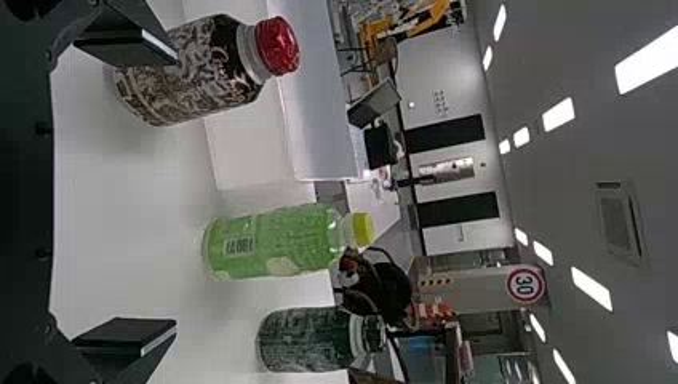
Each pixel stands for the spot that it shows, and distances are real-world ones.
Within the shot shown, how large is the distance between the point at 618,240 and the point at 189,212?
4627 millimetres

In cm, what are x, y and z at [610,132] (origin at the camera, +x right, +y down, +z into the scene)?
(274.2, -60.3, 355.2)

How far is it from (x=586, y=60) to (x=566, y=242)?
9.124 feet

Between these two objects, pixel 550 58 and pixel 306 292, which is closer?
pixel 306 292

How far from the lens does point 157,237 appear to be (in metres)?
0.266

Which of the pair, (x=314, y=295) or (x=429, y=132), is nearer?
(x=314, y=295)

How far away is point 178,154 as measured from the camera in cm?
30.3

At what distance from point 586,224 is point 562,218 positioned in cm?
85.7

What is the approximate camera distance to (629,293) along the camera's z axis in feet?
12.148

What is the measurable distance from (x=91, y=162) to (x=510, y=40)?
760.7cm

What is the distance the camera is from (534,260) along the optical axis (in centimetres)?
751.8

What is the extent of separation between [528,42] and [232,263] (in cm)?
654.5

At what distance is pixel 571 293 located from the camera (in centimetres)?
547.2

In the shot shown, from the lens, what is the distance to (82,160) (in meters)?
0.220

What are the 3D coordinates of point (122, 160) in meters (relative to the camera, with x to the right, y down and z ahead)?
(-0.160, -0.021, 0.248)

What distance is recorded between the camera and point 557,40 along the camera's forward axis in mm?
4480

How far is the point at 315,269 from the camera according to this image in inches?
11.76

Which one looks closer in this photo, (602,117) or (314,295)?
(314,295)

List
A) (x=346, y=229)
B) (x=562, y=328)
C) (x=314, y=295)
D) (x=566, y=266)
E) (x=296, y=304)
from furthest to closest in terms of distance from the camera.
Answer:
(x=562, y=328), (x=566, y=266), (x=314, y=295), (x=296, y=304), (x=346, y=229)

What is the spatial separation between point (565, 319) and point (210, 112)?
7301mm

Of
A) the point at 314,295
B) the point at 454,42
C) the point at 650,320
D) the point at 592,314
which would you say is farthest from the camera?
the point at 454,42

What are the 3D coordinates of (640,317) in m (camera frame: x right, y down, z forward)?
(3.056, 1.315, 3.559)

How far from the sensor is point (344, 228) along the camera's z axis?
0.296 meters
